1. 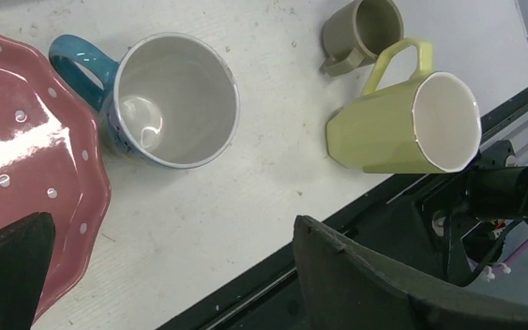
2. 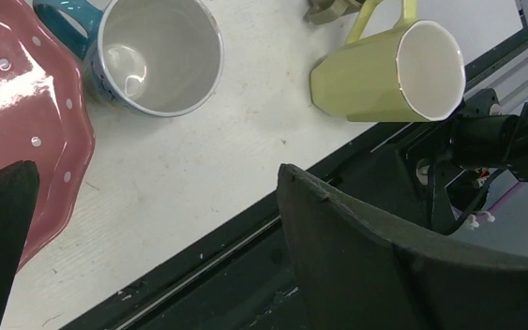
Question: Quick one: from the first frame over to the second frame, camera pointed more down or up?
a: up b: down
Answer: b: down

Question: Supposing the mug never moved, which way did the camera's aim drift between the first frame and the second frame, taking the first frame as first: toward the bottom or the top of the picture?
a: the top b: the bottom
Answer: b: the bottom

